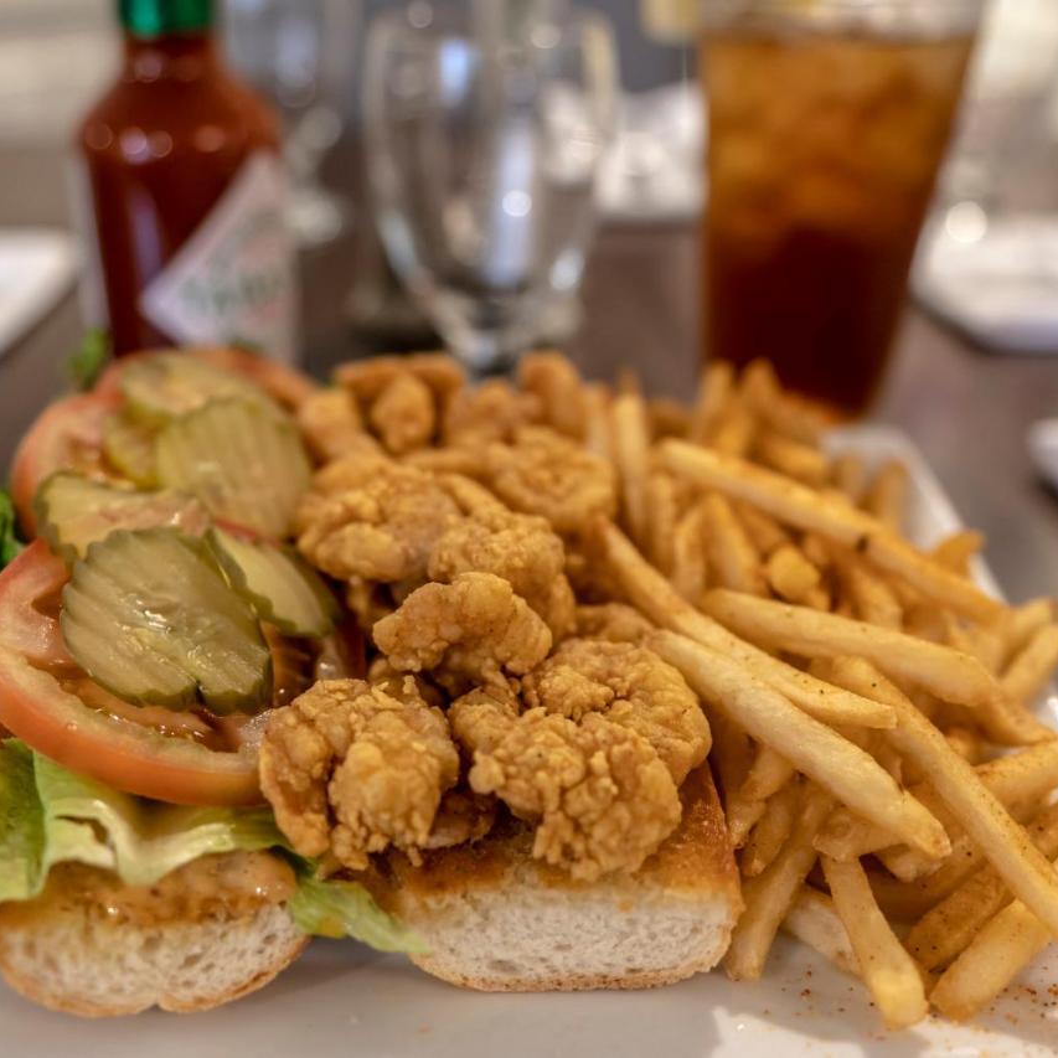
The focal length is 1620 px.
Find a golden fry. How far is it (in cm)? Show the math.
Position in the image: (825, 524)
Endpoints: (660, 443), (1002, 609)
Size in the image = sqrt((1002 - 660)^2 + (609 - 443)^2) = 380 px
Real size ≈ 8.9 cm
Depth = focal length * real size / size in the image = 1620 * 8.9 / 380 = 37.9 cm
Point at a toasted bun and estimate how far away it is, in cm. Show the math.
Position in the image: (568, 917)
Endpoints: (412, 927), (739, 894)
Size in the image = sqrt((739 - 412)^2 + (927 - 894)^2) = 329 px
Real size ≈ 6.2 cm
Depth = focal length * real size / size in the image = 1620 * 6.2 / 329 = 30.5 cm
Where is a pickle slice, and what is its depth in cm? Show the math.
Position in the image: (165, 624)
Endpoints: (76, 564), (268, 695)
Size in the image = sqrt((268 - 76)^2 + (695 - 564)^2) = 232 px
Real size ≈ 4.6 cm
Depth = focal length * real size / size in the image = 1620 * 4.6 / 232 = 32.1 cm
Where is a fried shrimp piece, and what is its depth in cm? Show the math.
Position in the image: (569, 782)
Endpoints: (450, 707), (665, 839)
Size in the image = sqrt((665 - 450)^2 + (839 - 707)^2) = 252 px
Real size ≈ 4.6 cm
Depth = focal length * real size / size in the image = 1620 * 4.6 / 252 = 29.6 cm
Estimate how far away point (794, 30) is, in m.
0.496
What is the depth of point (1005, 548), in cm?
46.5
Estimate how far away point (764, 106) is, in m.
0.517
